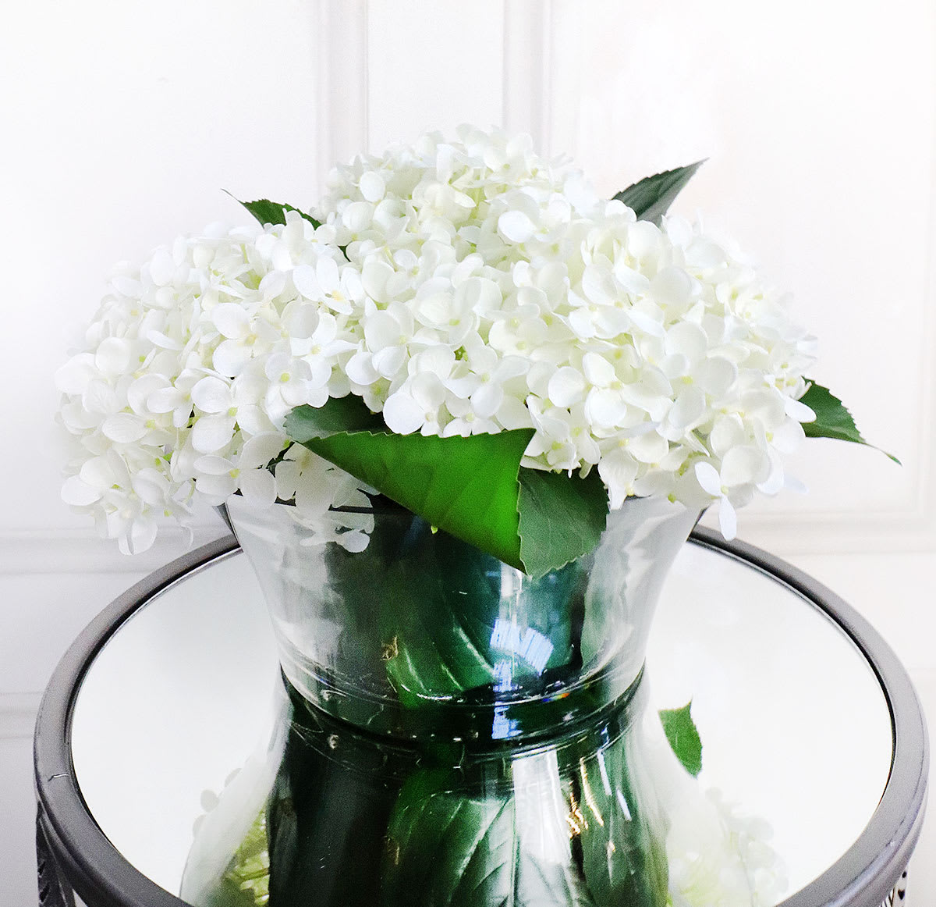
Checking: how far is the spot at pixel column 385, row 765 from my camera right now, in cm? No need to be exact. 67 centimetres
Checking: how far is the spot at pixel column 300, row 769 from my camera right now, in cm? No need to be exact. 69 centimetres
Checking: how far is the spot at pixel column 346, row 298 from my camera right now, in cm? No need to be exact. 55 centimetres
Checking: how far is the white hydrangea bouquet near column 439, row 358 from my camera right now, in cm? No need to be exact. 52 centimetres
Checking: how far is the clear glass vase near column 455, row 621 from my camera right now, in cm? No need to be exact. 61 centimetres
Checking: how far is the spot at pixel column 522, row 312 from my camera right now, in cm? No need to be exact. 52 centimetres
